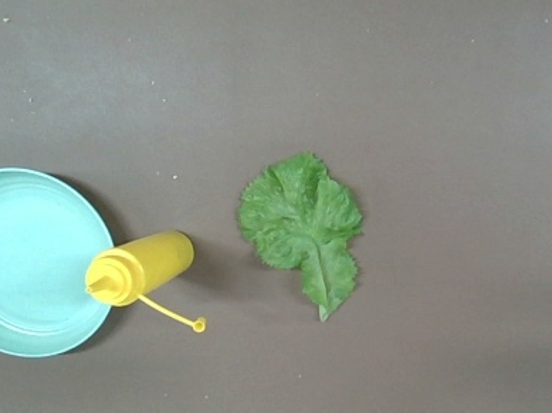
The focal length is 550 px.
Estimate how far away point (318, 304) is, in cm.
57.2
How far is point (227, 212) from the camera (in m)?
0.570
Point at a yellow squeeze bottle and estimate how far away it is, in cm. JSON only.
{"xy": [136, 267], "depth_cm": 43.9}
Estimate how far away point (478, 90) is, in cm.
54.1
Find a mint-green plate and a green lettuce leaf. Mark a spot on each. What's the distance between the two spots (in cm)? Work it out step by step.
Mint-green plate: pixel (13, 239), depth ≈ 57.6 cm
Green lettuce leaf: pixel (297, 215), depth ≈ 55.6 cm
Offset in the image plane ≈ 30.3 cm
Depth offset = 57.6 - 55.6 = 2.0 cm
Straight-line distance = √(offset in the image plane² + depth offset²) = √(30.3² + 2.0²) = 30.4 cm
